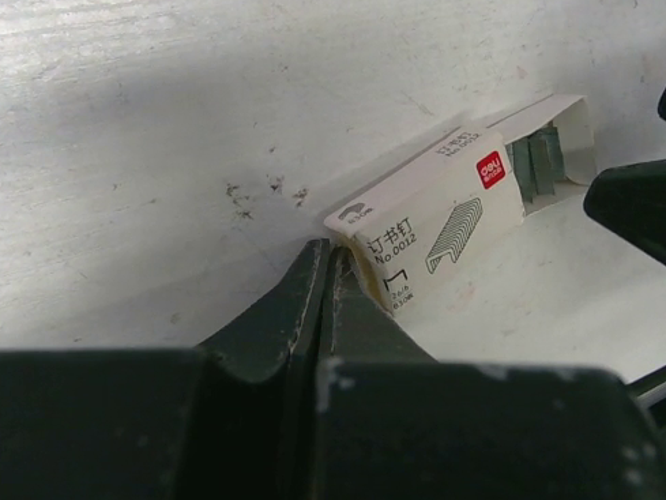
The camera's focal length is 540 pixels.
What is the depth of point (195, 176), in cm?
13.5
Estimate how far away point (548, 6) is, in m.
0.164
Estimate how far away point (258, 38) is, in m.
0.134
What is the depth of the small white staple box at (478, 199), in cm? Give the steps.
Physical size: about 3.2 cm
Edges: (440, 140), (501, 235)
Apparent size = sqrt((501 - 440)^2 + (235 - 140)^2) = 113 px
Distance = focal length * physical size / apparent size = 540 * 3.2 / 113 = 15.3 cm
